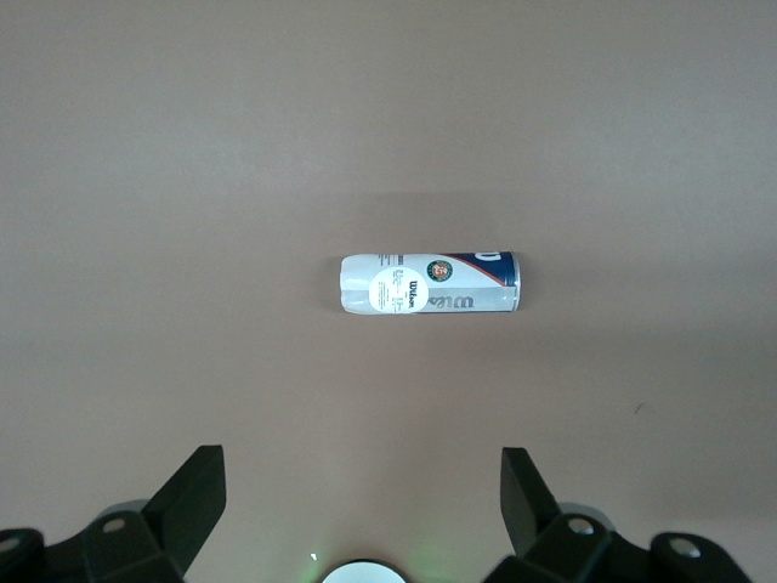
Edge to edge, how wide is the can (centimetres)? Approx. 7.0 cm.
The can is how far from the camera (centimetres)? Approx. 55.8 cm.
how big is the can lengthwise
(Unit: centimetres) Approx. 21.5 cm.
